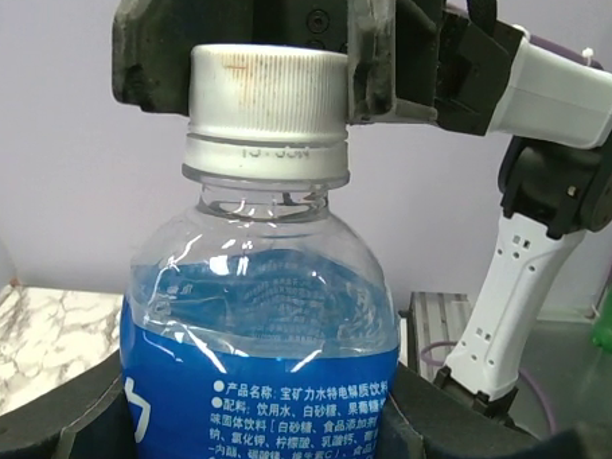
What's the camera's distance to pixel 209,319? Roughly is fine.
0.09 m

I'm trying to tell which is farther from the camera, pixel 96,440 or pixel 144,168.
pixel 144,168

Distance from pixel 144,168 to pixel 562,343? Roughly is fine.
0.71 m

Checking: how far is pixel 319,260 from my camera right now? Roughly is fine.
0.10 m

